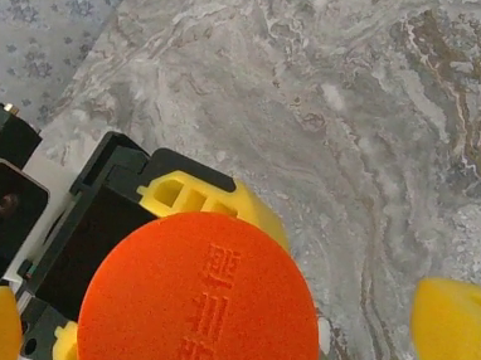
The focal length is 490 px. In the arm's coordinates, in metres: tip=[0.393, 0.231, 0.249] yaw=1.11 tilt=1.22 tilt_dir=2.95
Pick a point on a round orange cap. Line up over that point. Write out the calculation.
Round orange cap: pixel (198, 321)
Spot straight below the gripper: (243, 318)
Gap right in the image ~ -0.008 m
Gap up in the image ~ 0.000 m
Image right, in the arm's axes = (cos(yaw), sin(yaw)) = (cos(1.11), sin(1.11)) = (0.445, 0.896)
Image up, in the arm's axes = (-sin(yaw), cos(yaw)) = (-0.896, 0.445)
Move = gap right * image right + gap up * image up = -0.008 * (0.445, 0.896) + 0.000 * (-0.896, 0.445) = (-0.004, -0.007) m
New position = tip + move = (0.393, 0.231) + (-0.004, -0.007) = (0.389, 0.224) m
Length of the move = sqrt((-0.004)**2 + (-0.007)**2) = 0.008 m
Lined up before moving (within 0.02 m)? 0.008 < 0.02, so yes
